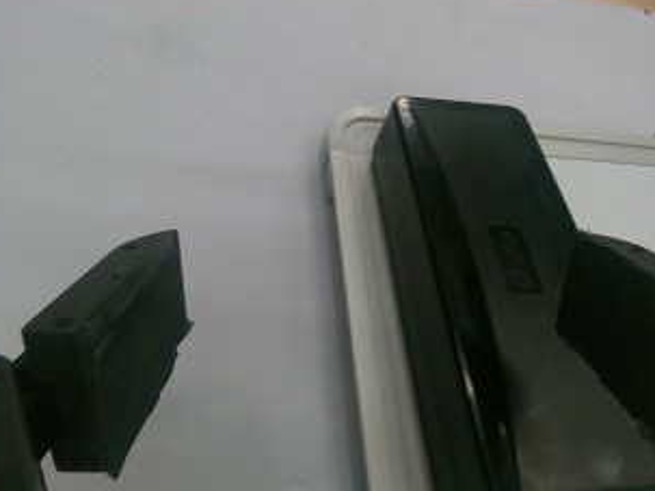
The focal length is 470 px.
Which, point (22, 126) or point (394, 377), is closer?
point (394, 377)

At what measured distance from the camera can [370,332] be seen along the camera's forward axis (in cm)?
13.7

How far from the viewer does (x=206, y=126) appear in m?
0.184

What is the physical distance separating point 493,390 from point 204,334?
81 mm

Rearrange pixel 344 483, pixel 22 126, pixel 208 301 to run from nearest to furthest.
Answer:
pixel 344 483
pixel 208 301
pixel 22 126

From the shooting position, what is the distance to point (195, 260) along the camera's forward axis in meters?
0.151

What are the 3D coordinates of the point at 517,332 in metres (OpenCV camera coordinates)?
(0.047, 0.021, 0.115)

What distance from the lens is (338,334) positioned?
0.483 feet

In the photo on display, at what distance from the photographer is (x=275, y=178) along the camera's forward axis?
0.176 metres

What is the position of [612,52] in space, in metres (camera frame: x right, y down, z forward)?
(0.171, -0.116, 0.282)

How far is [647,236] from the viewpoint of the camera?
18.9 centimetres

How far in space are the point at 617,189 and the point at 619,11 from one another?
190 mm

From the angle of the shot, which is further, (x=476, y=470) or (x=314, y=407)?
(x=314, y=407)

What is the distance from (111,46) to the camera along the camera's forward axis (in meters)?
0.198

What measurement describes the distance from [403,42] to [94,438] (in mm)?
234

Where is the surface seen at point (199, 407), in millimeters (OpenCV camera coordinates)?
(-35, 44, 127)

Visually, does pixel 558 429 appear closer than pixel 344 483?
Yes

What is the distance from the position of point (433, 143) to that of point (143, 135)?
106 millimetres

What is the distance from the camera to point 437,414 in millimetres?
118

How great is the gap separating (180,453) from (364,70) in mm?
180

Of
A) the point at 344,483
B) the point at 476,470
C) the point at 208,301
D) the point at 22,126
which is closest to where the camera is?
the point at 476,470

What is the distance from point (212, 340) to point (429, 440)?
0.066 meters

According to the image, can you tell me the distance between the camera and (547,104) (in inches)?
9.39
